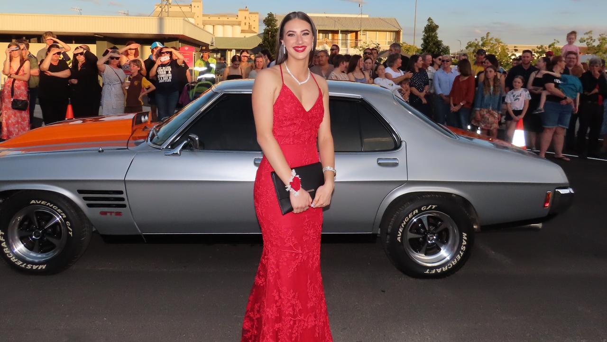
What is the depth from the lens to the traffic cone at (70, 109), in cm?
1006.2
